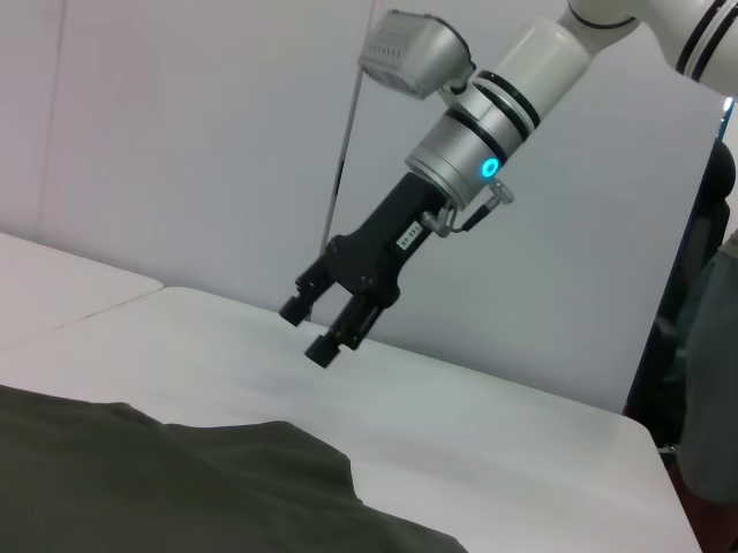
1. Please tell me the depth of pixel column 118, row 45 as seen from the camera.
866 millimetres
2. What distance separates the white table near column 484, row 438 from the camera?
657 millimetres
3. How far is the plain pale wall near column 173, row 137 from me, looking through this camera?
875 millimetres
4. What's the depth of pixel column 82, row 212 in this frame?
922 millimetres
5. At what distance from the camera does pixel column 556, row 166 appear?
794 millimetres
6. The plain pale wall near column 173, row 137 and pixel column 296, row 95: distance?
168 millimetres
